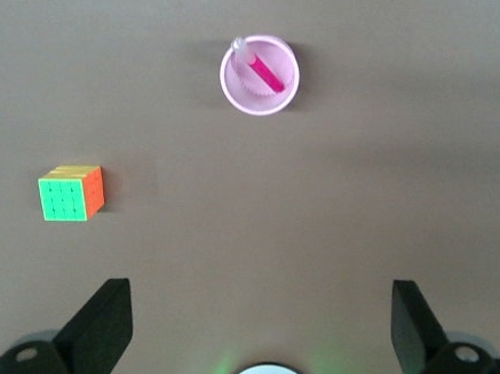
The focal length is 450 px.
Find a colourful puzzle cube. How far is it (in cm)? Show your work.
Location: (71, 191)
Edge pixels: (71, 166), (71, 220)
Apparent span = 220 − 166 = 54 px
Physical span ≈ 7.5 cm
Depth = focal length × physical span ÷ apparent span = 450 × 7.5 ÷ 54 = 62.5 cm
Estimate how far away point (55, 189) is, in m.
0.581
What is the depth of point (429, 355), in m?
0.113
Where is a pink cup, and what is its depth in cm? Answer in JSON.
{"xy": [248, 94], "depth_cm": 57.9}
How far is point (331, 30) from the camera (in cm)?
58.0
